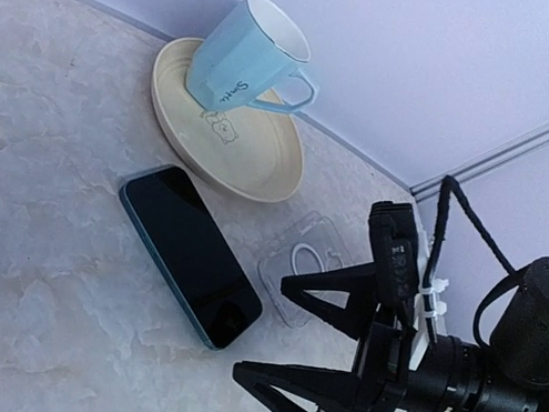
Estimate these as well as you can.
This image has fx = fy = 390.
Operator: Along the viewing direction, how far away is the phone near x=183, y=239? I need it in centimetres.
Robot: 30.5 cm
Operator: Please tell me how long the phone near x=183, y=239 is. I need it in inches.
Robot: 5.9 in
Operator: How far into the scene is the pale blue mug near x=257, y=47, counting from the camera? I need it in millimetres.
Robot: 302 mm
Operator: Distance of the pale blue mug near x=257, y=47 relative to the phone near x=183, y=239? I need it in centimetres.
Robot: 17.4 cm
